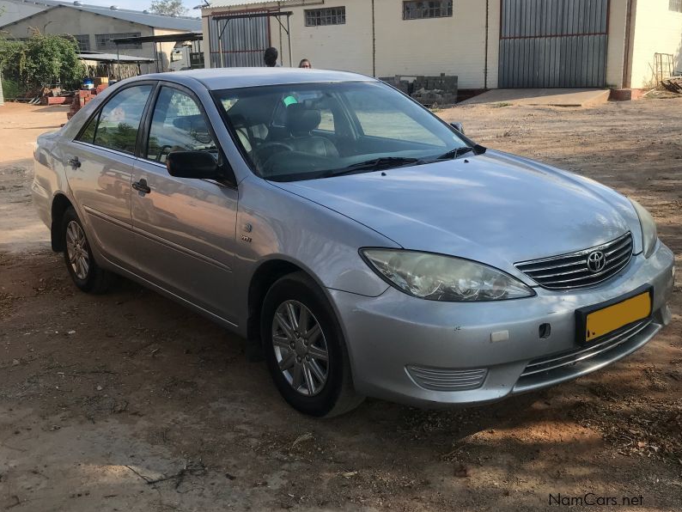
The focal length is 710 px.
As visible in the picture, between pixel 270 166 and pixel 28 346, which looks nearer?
pixel 270 166

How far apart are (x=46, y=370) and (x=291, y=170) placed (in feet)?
6.29

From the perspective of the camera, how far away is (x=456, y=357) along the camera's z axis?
9.35 feet

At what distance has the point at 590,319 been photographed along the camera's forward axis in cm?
299

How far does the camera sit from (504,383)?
2.93 metres

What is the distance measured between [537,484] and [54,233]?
430cm

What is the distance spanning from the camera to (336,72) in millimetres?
4875

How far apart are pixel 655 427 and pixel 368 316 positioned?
4.77 feet

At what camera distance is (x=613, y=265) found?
3.23 metres

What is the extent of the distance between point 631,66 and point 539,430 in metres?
21.8

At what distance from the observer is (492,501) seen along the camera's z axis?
2.80 metres

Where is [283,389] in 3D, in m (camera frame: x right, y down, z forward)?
(-0.29, 0.68, 3.61)

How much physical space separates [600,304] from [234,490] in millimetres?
1729

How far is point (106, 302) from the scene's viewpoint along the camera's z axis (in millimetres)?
5420

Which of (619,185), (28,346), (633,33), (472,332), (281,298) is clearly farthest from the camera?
(633,33)

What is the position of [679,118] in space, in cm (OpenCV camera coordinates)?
(779, -317, 1630)

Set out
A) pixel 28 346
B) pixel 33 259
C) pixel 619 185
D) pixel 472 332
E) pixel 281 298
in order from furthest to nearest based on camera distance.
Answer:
pixel 619 185
pixel 33 259
pixel 28 346
pixel 281 298
pixel 472 332

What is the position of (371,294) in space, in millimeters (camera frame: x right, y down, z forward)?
(127, 159, 2961)

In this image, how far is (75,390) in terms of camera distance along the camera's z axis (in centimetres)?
394

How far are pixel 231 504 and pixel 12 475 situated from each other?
3.36ft

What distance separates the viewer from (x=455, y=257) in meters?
2.93

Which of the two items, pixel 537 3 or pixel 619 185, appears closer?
pixel 619 185

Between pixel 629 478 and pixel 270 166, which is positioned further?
pixel 270 166
